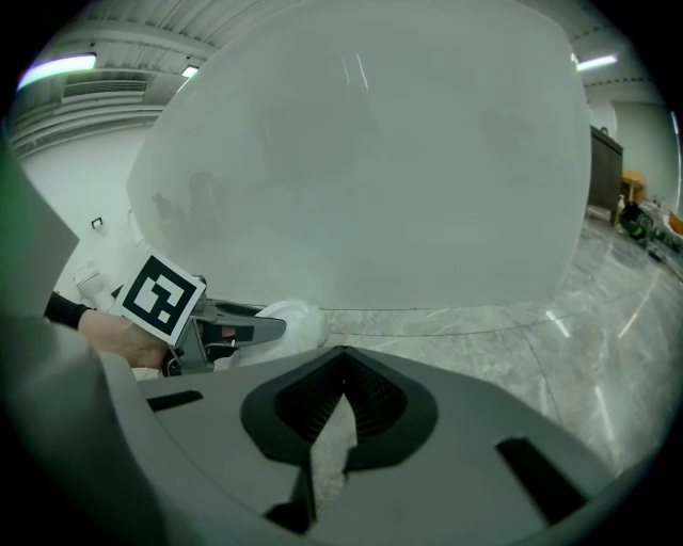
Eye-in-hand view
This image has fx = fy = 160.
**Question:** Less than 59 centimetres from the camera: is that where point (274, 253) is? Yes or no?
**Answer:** Yes

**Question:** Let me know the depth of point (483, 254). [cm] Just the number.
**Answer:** 20.7

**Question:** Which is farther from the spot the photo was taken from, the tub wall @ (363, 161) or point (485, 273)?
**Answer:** point (485, 273)

